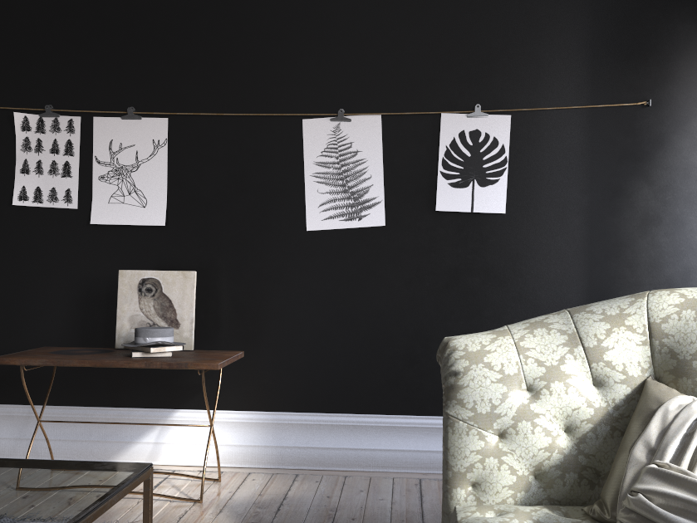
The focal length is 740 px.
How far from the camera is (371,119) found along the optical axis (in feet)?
14.2

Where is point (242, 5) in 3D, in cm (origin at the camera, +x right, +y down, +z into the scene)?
(-62, -152, 440)

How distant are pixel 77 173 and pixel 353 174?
1.66m

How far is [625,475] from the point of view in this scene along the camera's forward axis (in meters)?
2.06

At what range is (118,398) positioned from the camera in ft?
14.5

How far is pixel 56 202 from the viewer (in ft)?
14.7

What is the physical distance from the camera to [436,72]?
431 cm

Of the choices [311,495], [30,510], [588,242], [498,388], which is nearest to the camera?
[30,510]

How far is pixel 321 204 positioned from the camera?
14.3 ft

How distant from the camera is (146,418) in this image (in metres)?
4.39

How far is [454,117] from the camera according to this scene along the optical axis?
169 inches

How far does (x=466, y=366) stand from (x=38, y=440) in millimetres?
3075

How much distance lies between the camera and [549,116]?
4.26 metres

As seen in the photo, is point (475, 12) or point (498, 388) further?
point (475, 12)

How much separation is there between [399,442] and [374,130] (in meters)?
1.83

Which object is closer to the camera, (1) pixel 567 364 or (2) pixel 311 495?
(1) pixel 567 364

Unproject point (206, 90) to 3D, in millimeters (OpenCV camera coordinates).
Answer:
(-843, -1013, 4412)

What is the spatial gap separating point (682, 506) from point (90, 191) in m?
3.75

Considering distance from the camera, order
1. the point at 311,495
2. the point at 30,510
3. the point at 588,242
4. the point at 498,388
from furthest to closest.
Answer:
the point at 588,242
the point at 311,495
the point at 498,388
the point at 30,510

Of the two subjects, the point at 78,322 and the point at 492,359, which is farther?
the point at 78,322

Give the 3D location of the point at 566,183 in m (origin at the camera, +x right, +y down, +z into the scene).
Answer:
(1.26, -0.45, 4.24)

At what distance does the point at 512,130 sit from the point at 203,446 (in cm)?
259

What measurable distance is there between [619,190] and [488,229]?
2.56 feet
